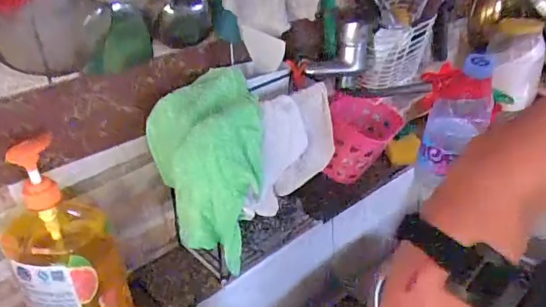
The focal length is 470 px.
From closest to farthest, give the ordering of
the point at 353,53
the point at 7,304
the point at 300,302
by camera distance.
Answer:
the point at 7,304 < the point at 353,53 < the point at 300,302

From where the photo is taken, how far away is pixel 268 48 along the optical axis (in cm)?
63.5

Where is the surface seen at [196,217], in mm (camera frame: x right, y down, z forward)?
(-92, 77, 556)

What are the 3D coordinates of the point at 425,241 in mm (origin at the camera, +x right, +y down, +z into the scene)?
(98, 57, 299)

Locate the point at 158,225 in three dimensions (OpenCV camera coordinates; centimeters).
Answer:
(-17.7, 11.1, 72.1)

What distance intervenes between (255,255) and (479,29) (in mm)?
880

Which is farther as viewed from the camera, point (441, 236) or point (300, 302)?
point (300, 302)

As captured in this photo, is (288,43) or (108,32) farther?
(288,43)

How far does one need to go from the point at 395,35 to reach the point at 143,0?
421 millimetres

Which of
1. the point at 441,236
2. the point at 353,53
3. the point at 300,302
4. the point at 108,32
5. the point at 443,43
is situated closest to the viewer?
the point at 441,236

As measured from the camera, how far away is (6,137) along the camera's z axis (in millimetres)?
522

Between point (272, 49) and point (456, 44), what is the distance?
73.7cm

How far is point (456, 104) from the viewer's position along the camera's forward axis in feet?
1.819

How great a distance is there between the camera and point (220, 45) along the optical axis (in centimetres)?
64.2

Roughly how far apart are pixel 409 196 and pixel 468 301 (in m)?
0.698

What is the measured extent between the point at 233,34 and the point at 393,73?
356 millimetres

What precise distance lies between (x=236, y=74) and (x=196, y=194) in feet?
0.526

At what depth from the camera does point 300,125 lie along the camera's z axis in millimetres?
620

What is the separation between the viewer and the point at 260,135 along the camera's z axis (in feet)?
1.802

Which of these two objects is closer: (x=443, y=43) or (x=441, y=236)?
(x=441, y=236)

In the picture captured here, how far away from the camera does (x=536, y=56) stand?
3.629ft

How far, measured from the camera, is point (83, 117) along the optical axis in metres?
0.574

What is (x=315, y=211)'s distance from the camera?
0.820 metres
